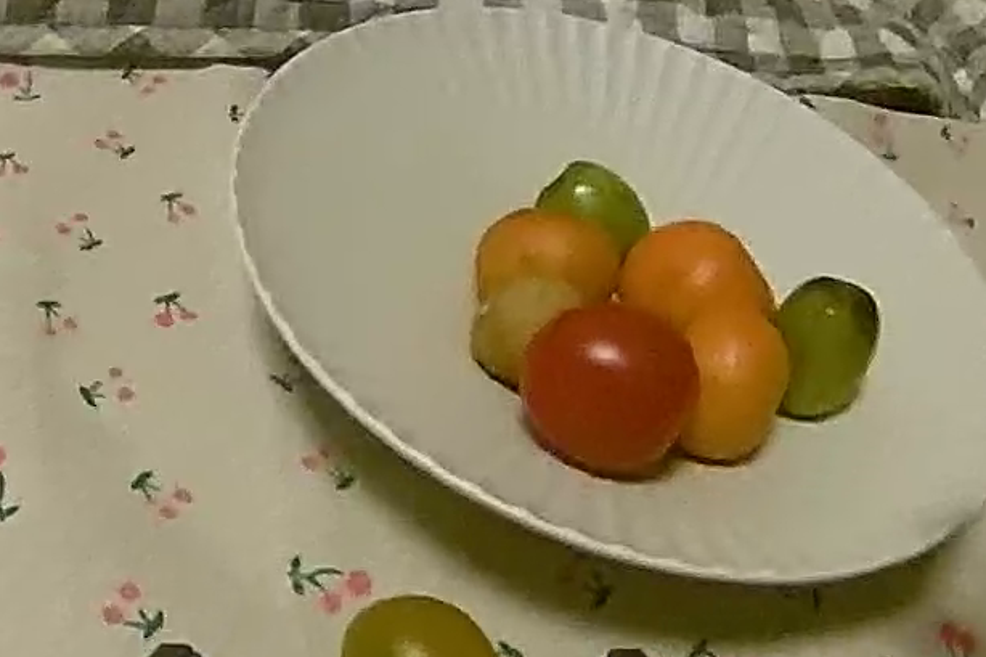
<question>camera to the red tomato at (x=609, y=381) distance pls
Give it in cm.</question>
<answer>Maybe 24.9 cm.</answer>
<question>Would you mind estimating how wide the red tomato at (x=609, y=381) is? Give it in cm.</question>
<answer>Somewhere near 3.8 cm.</answer>
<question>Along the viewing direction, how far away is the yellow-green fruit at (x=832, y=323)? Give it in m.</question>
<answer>Looks like 0.280 m.</answer>
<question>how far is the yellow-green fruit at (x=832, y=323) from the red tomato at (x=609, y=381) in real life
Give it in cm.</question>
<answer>I get 7.1 cm.</answer>
